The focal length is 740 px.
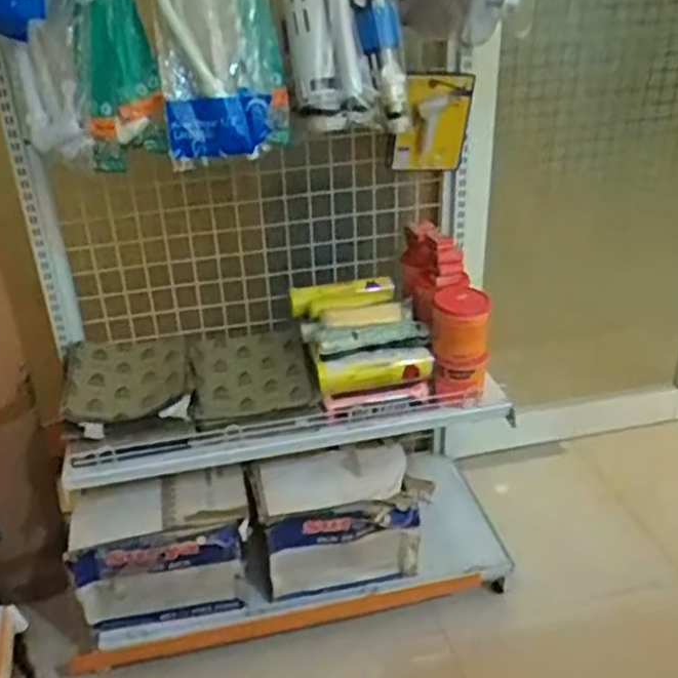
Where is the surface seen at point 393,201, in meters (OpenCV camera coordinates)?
(0.129, -0.327, 1.751)

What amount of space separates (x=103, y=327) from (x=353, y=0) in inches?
36.62

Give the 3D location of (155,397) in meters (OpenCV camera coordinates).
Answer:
(-0.372, 0.118, 1.493)

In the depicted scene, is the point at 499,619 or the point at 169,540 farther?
the point at 499,619

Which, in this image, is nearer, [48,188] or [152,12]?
[152,12]

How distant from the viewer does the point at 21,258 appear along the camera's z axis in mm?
1606

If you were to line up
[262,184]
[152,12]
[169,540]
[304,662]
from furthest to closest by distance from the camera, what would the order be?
[304,662] → [262,184] → [169,540] → [152,12]

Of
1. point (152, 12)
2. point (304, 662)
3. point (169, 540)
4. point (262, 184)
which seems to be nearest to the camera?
point (152, 12)

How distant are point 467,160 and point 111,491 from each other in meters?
1.109

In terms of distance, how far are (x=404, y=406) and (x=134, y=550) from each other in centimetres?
62.0

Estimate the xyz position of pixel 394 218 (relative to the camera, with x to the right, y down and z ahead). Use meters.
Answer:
(0.132, -0.287, 1.765)

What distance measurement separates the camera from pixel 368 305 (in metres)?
1.679

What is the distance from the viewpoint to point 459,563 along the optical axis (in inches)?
69.70

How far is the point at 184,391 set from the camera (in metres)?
1.417

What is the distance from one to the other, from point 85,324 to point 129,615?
64.7cm

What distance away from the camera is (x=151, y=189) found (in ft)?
5.145

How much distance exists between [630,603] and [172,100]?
1.635 metres

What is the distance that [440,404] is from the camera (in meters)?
1.606

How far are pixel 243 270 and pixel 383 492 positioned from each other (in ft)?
1.988

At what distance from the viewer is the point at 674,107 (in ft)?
7.357

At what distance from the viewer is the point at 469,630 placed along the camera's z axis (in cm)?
187.5

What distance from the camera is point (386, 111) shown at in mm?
1254

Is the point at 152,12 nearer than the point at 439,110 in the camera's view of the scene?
Yes
